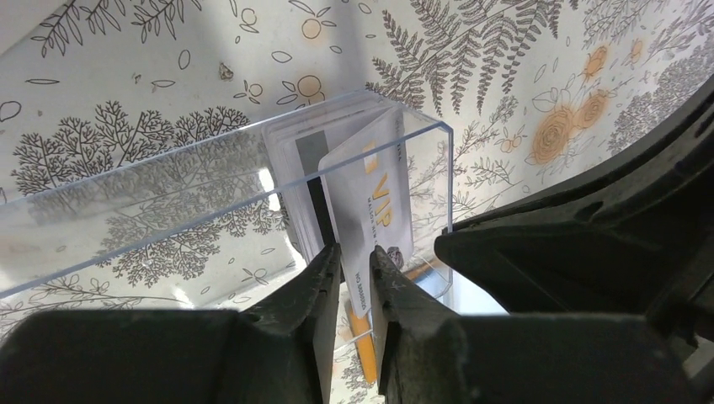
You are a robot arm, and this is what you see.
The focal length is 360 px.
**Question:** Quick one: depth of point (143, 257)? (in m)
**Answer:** I'd say 0.168 m.

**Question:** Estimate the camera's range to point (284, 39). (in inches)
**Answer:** Approximately 6.0 in.

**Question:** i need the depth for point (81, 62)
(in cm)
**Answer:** I'd estimate 12.5 cm.

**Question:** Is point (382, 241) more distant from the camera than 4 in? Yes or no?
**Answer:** Yes.

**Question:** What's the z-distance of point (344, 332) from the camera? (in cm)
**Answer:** Point (344, 332) sits about 26.6 cm away.

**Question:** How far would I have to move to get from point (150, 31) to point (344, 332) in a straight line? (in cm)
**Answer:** Somewhere around 21.7 cm.

